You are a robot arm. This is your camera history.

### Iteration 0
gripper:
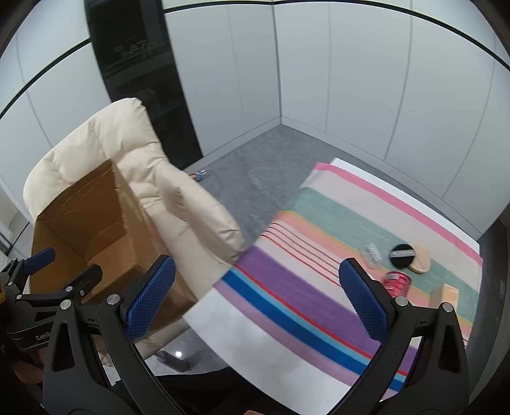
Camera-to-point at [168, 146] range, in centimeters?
About 102.1 cm.

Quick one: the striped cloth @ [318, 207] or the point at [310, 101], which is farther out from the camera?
The point at [310, 101].

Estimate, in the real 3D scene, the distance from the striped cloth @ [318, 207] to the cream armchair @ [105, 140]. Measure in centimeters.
About 61.3 cm.

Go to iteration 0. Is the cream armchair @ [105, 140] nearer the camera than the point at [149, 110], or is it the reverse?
The cream armchair @ [105, 140].


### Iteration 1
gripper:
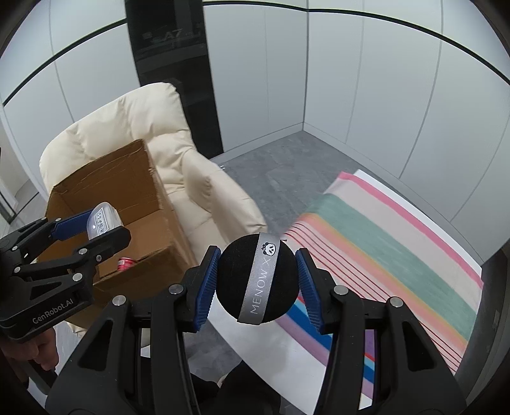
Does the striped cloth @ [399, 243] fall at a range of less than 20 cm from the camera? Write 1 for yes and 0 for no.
0

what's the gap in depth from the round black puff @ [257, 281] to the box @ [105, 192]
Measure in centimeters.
About 27.8 cm.

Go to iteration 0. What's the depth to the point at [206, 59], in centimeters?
About 85.3 cm.

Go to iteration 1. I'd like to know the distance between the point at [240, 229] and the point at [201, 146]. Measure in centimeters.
About 90.3 cm.

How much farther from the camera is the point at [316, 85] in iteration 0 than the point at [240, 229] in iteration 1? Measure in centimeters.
71.7 cm.

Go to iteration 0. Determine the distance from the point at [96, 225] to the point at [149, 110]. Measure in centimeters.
About 69.0 cm.

